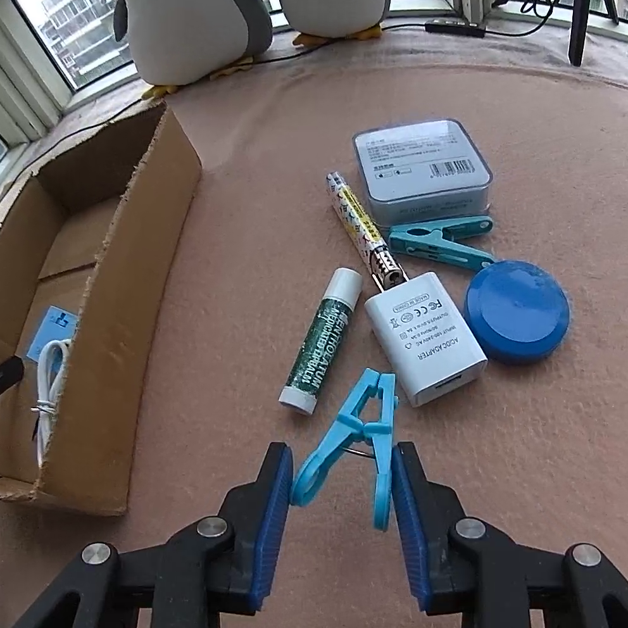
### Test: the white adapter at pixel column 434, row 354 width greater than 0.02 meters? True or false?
True

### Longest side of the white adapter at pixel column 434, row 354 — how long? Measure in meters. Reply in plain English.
Judging from the image, the white adapter at pixel column 434, row 354 is about 0.049 meters long.

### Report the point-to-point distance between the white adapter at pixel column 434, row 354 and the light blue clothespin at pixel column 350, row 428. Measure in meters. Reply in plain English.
A straight line from the white adapter at pixel column 434, row 354 to the light blue clothespin at pixel column 350, row 428 would be 0.051 meters long.

